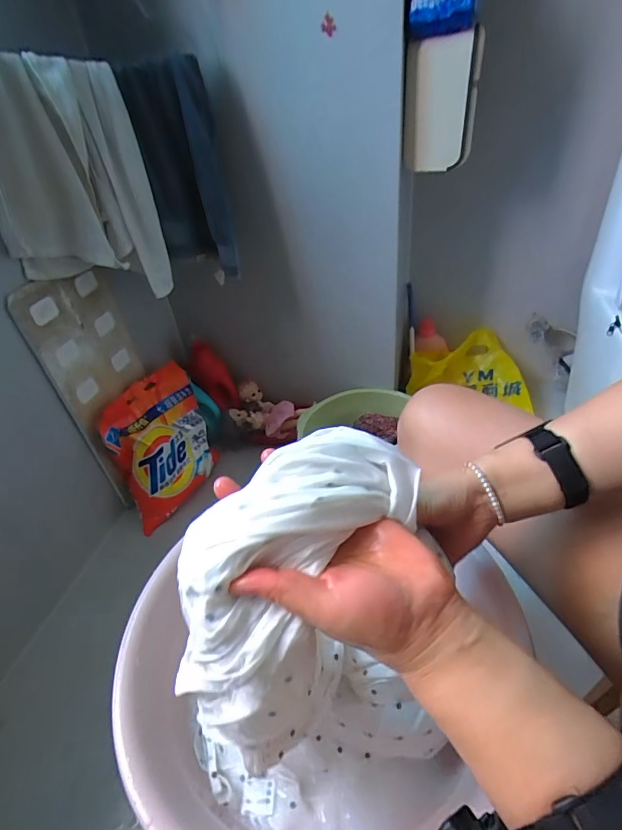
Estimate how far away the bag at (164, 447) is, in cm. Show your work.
Edges: (132, 383), (186, 500)
True span ≈ 32.0 cm
Span in pixels = √((186 − 132)² + (500 − 383)²) = 129 px
Focal length ≈ 430 px
Depth = focal length × true span / span in pixels = 430 × 32.0 / 129 = 106.7 cm
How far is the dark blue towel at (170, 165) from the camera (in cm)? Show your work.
Edges: (163, 58), (229, 277)
True span ≈ 41.8 cm
Span in pixels = √((229 − 163)² + (277 − 58)²) = 229 px
Depth = focal length × true span / span in pixels = 430 × 41.8 / 229 = 78.5 cm
